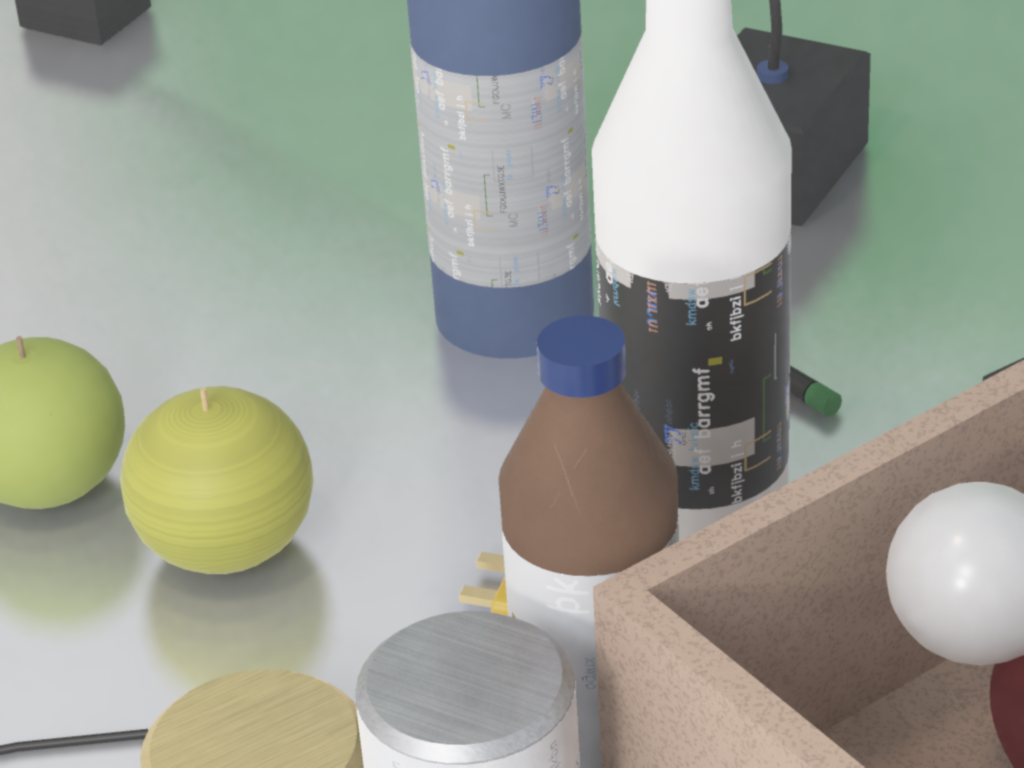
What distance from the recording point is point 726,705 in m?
0.838

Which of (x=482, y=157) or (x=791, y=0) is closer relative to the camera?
(x=482, y=157)

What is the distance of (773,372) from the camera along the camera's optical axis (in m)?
1.018

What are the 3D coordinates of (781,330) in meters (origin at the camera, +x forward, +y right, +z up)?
(1.013, 0.106, 0.021)

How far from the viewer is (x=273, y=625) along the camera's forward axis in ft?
3.475

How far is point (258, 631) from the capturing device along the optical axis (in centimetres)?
105.7

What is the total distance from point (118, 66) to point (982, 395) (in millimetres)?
656

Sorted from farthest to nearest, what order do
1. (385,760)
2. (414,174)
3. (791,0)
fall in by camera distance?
(791,0) → (414,174) → (385,760)

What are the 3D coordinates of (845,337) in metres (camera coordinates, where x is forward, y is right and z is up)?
(1.200, 0.155, 0.022)

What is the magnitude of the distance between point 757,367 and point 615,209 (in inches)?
3.51

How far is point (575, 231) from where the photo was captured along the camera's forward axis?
117.9cm

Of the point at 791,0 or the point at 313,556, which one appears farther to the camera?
the point at 791,0

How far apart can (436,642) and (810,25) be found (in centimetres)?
66.1

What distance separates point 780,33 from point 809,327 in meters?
0.157

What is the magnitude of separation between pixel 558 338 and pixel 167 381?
1.214ft

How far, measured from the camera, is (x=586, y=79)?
1.408 m

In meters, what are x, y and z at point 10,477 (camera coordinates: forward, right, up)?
(1.093, -0.212, -0.040)

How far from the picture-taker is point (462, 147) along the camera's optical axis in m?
1.138

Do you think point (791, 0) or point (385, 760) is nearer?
point (385, 760)

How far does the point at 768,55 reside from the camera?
1.304m

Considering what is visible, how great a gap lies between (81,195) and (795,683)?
0.544 meters

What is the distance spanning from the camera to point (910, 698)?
0.999 meters

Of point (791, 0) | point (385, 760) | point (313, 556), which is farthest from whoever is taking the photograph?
point (791, 0)
